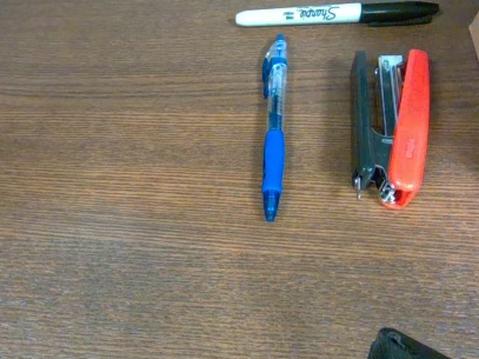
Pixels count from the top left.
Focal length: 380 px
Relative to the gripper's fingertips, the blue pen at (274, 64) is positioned 57 millimetres to the right, 50 millimetres up and 198 millimetres forward.
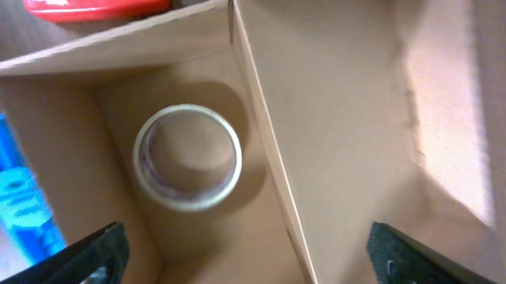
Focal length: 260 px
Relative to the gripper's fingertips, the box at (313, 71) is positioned 38 millimetres to the right, 45 millimetres up and 91 millimetres forward.
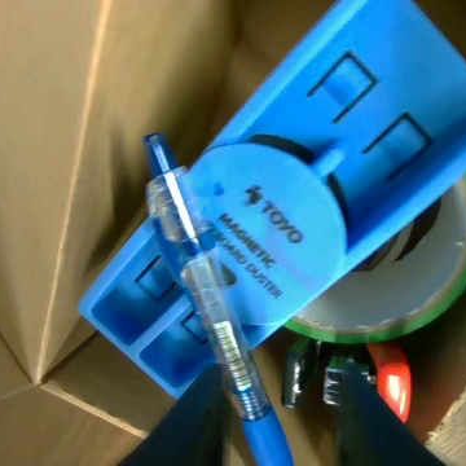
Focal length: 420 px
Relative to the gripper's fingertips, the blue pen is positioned 25 millimetres to the left, 18 millimetres up and 29 millimetres forward.
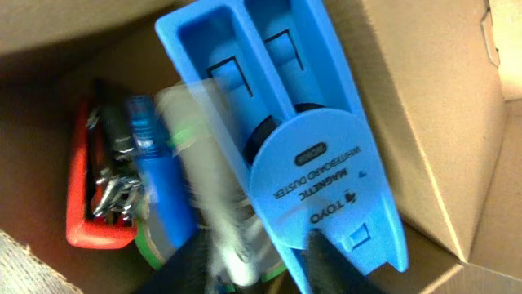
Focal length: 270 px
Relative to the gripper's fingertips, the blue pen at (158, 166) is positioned 31 millimetres to the left, 31 millimetres up and 1 millimetre forward.
